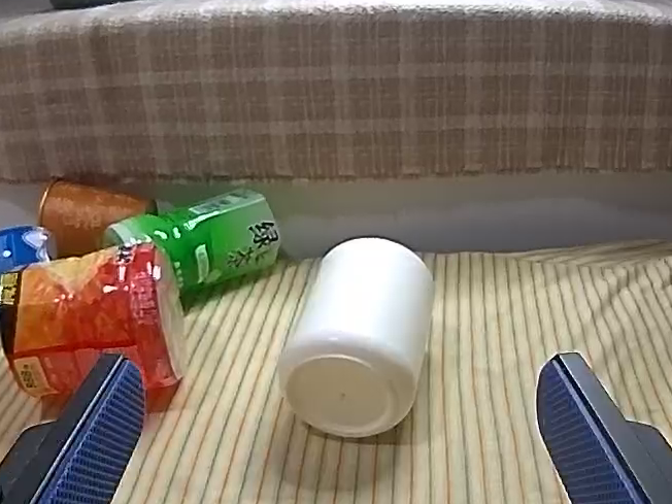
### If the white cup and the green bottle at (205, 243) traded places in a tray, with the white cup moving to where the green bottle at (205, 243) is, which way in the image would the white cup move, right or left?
left

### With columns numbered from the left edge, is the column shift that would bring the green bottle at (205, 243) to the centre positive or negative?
positive

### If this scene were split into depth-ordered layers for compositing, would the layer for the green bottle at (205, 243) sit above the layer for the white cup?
no

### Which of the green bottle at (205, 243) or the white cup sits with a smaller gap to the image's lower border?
the white cup

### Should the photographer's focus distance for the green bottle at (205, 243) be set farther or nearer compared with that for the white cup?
farther

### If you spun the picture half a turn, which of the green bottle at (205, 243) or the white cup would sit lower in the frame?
the green bottle

